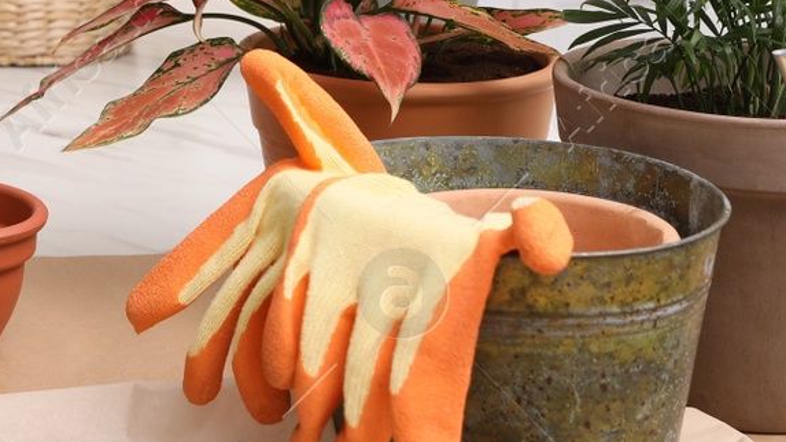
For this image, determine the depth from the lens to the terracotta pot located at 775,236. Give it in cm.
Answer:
Close to 133.7cm.
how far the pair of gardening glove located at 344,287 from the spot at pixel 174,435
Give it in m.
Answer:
It's about 0.157m.
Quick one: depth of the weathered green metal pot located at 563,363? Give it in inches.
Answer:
I'd say 47.0in.
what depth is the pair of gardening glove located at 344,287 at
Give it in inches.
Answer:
It's 47.7in away.
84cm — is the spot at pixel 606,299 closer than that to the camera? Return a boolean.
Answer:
false
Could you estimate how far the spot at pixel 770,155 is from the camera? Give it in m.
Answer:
I'd say 1.314m.
